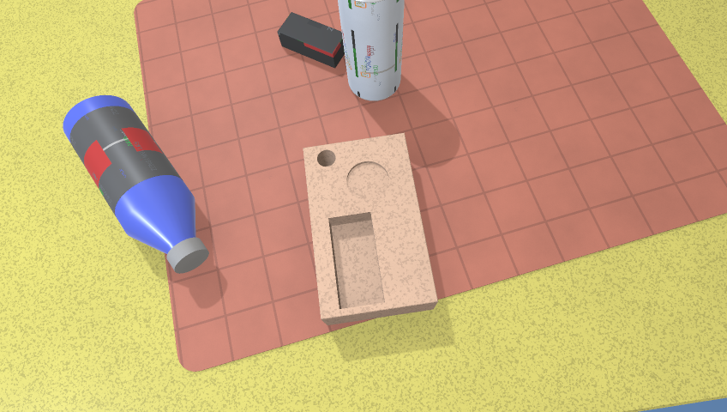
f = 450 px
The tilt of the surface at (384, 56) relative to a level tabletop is 90 degrees.
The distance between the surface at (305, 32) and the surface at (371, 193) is 196 millimeters.
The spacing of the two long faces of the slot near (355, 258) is 35 millimeters.
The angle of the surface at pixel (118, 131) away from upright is 64 degrees.
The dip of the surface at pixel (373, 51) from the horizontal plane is 90 degrees.
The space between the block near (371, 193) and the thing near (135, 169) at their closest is 88 millimeters.
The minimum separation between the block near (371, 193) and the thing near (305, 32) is 109 millimeters.
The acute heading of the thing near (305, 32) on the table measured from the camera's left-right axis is 28 degrees.
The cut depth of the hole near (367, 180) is 3 millimeters.
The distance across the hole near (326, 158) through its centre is 16 millimeters.
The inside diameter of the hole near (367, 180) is 36 millimeters.
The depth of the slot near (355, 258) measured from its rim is 20 millimeters.
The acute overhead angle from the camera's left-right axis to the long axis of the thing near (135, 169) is 52 degrees.
